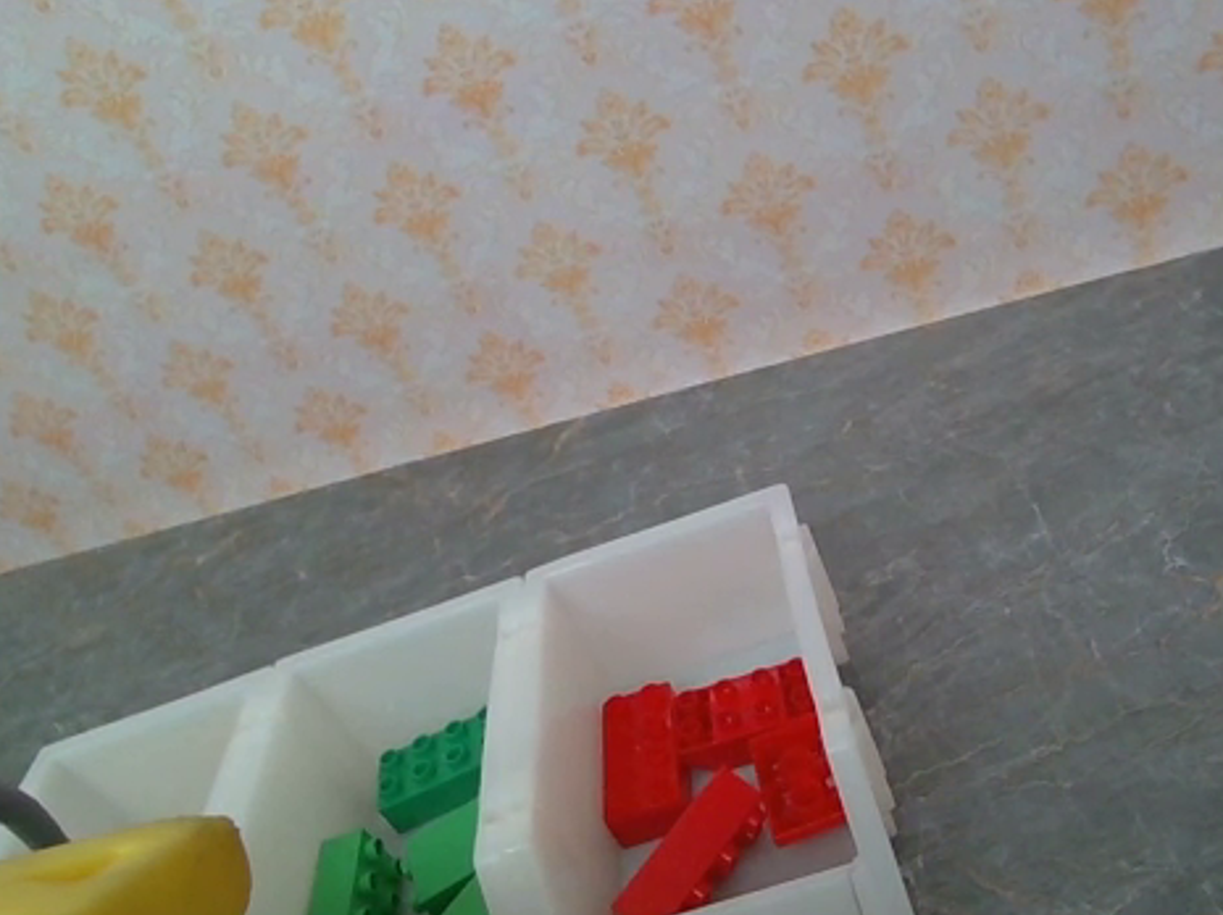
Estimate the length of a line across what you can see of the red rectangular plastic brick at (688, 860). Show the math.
True size ≈ 2.6 cm
Edge pixels: (662, 839), (718, 883)
Size in the image = √((718 - 662)² + (883 - 839)²) = 71 px
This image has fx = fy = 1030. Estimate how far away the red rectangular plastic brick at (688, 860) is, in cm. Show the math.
Depth = focal length · true size / size in the image = 1030 · 2.6 / 71 = 37.7 cm
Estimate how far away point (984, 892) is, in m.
0.35
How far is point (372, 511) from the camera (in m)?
0.69
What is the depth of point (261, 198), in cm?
64.4
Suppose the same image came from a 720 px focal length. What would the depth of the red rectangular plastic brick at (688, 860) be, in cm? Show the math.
Depth = focal length · true size / size in the image = 720 · 2.6 / 71 = 26.4 cm
